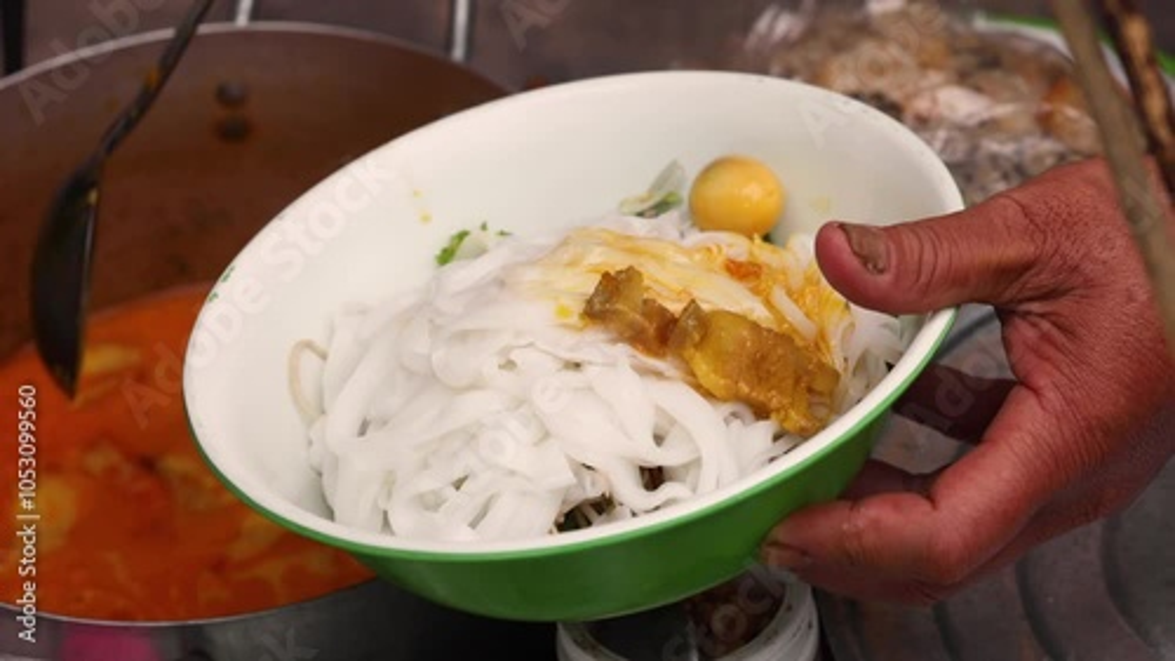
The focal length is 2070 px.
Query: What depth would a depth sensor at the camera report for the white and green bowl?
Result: 21.9 inches.
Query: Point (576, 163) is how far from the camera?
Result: 21.8 inches.
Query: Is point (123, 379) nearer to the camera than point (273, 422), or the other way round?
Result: Point (273, 422).
